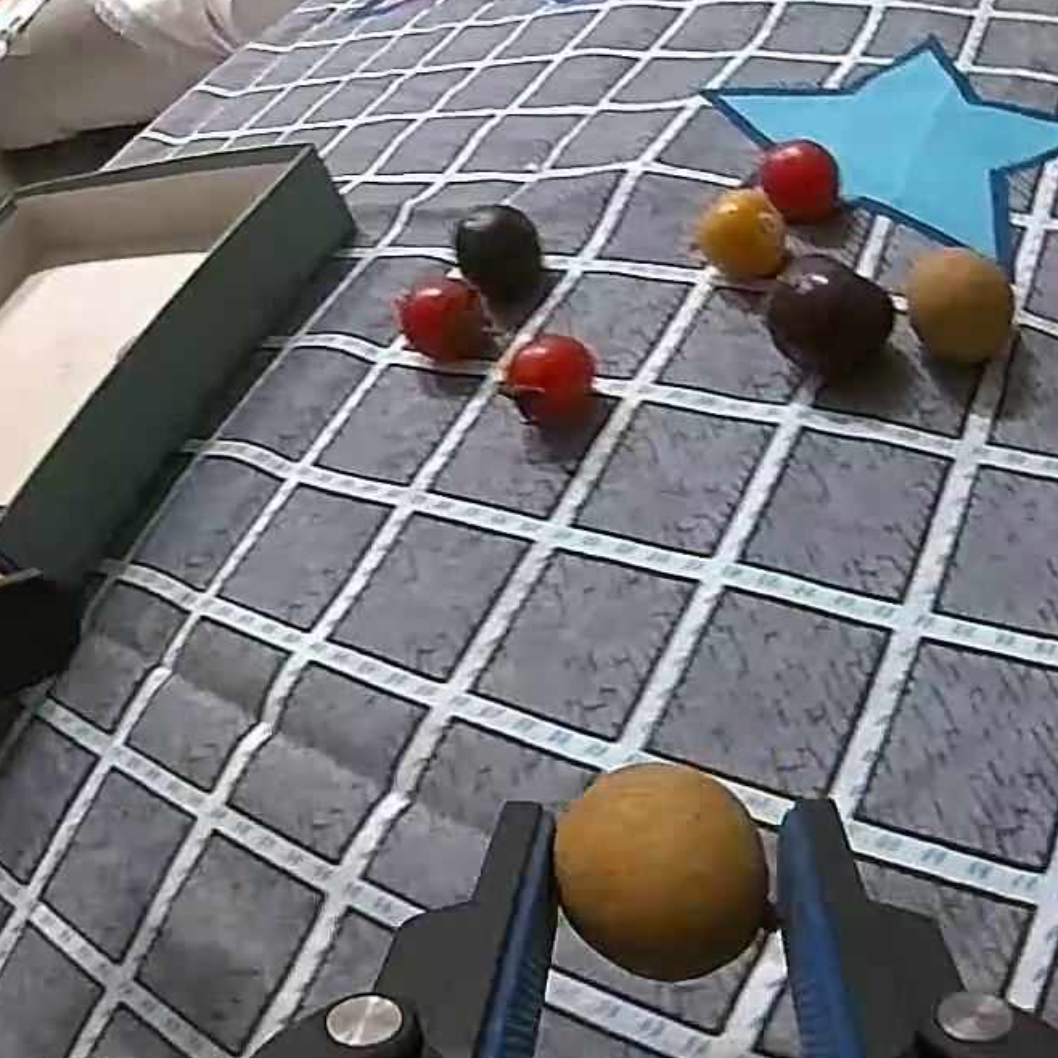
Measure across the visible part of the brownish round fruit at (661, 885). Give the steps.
True size ≈ 2.5 cm
Edges: (646, 762), (673, 981)
Size in pixels = √((673 − 646)² + (981 − 762)²) = 221 px
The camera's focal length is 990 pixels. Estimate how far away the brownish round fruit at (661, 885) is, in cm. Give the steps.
Distance from the camera = focal length × true size ÷ size in pixels = 990 × 2.5 ÷ 221 = 11.2 cm
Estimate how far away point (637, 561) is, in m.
0.201
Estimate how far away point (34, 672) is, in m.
0.144
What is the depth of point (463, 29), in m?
0.399
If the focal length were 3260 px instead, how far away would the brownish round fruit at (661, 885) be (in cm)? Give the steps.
Distance from the camera = focal length × true size ÷ size in pixels = 3260 × 2.5 ÷ 221 = 36.9 cm
